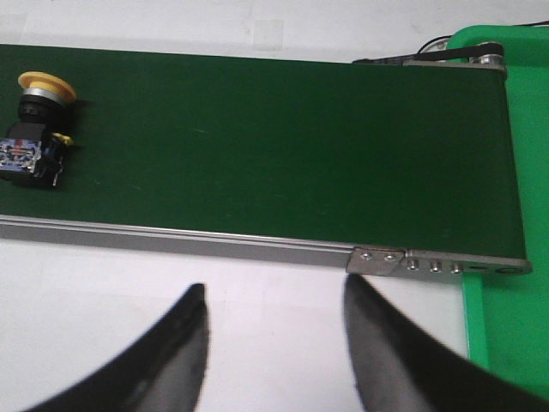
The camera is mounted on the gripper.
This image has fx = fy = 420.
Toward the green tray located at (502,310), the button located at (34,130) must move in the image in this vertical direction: down.
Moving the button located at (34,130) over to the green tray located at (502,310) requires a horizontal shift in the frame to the right.
